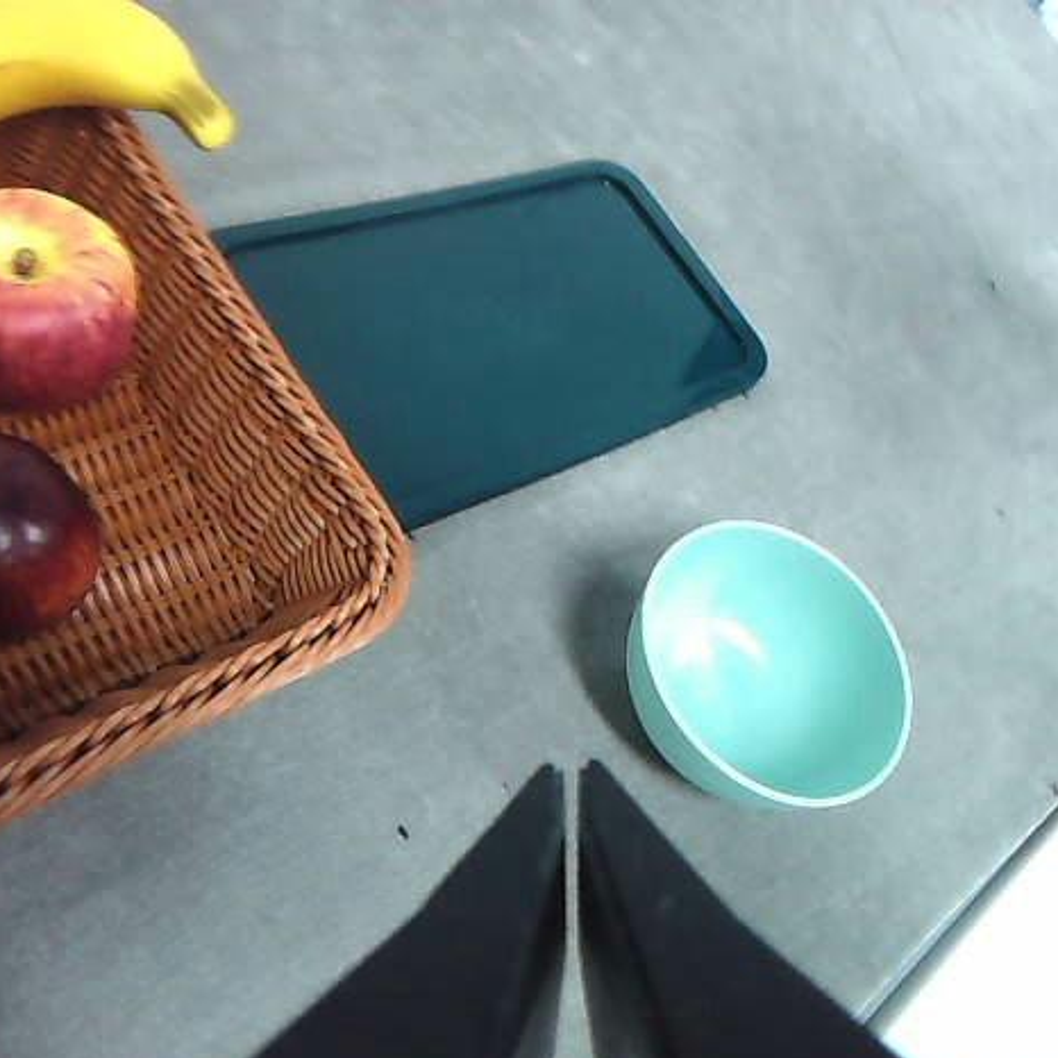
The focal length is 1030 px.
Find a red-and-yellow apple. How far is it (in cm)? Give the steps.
Position in the image: (26, 289)
Endpoints: (24, 189), (24, 409)
Size in the image = 409 - 189 = 220 px
Actual size: about 7.3 cm
Distance from the camera = focal length * actual size / size in the image = 1030 * 7.3 / 220 = 34.2 cm
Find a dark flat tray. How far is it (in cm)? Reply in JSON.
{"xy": [489, 318], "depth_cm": 50.6}
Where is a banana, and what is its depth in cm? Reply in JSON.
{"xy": [12, 60], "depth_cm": 36.2}
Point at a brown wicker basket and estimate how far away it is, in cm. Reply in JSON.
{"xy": [259, 446], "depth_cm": 37.3}
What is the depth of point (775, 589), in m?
0.463
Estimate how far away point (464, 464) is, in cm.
45.8
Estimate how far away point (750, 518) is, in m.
0.514
